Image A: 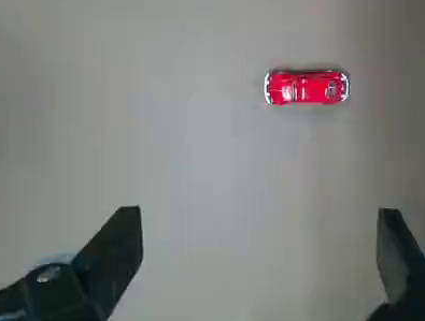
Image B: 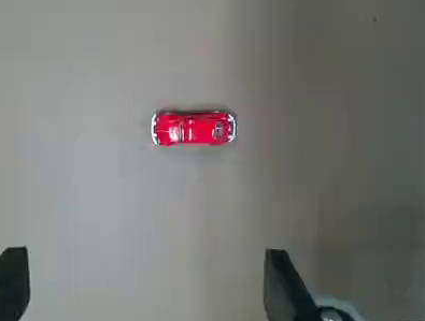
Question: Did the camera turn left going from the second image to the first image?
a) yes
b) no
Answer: a

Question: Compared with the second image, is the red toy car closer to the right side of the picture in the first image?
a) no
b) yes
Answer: b

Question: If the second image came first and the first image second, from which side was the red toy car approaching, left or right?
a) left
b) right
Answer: a

